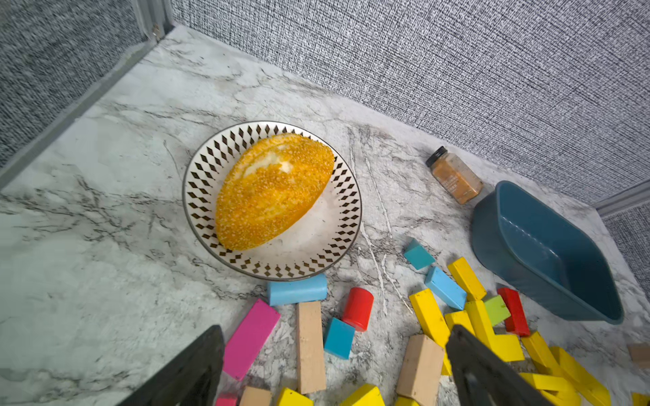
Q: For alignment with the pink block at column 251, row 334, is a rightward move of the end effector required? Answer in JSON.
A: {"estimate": false}
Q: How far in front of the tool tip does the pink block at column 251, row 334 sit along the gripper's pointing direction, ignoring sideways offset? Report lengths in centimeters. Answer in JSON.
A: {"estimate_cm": 7.5}
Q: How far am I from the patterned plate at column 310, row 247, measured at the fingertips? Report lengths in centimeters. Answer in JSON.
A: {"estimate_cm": 18.1}
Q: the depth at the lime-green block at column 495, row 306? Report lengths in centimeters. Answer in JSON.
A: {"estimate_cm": 32.8}
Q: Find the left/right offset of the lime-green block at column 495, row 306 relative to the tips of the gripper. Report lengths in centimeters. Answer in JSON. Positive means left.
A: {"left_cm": -23.6}
